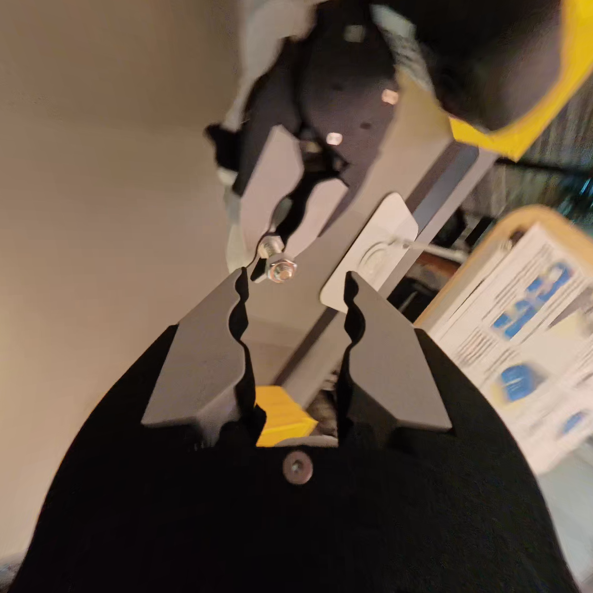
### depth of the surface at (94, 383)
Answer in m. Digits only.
0.293

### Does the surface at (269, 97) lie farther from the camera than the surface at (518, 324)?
No

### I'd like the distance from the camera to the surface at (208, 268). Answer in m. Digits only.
0.299

